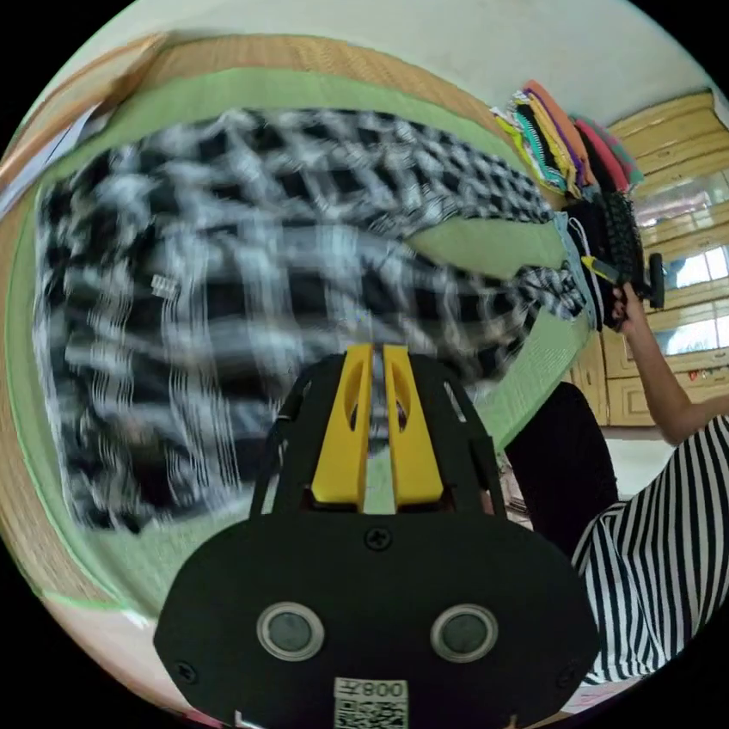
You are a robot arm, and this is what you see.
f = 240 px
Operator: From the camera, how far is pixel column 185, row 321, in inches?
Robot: 6.2 inches.
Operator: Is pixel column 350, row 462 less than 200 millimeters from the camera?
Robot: Yes.
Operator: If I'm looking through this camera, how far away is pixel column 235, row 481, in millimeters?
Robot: 159 millimeters.
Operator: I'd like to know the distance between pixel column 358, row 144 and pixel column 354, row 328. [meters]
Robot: 0.249 meters.
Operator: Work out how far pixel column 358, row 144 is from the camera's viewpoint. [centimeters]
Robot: 23.2 centimeters.
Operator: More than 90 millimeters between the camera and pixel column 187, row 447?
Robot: Yes.
